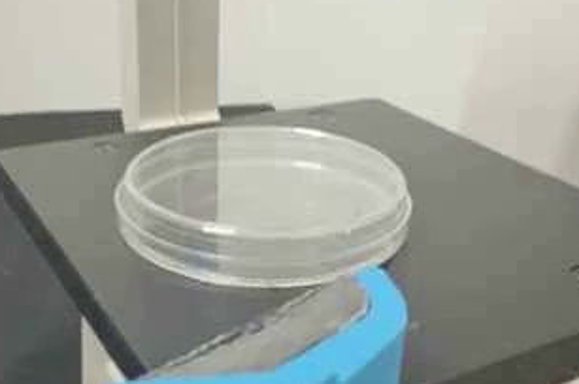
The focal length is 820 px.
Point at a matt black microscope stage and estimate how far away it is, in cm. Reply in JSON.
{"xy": [521, 247], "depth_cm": 24.3}
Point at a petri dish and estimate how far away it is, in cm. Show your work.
Pixel: (261, 202)
Endpoints: (115, 208), (412, 208)
Size in the image = 412 − 115 = 297 px
Physical size ≈ 8.8 cm
Depth = focal length × physical size / size in the image = 820 × 8.8 / 297 = 24.3 cm
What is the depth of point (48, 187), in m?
0.272
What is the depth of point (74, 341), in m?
0.489
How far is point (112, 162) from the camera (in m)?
0.294
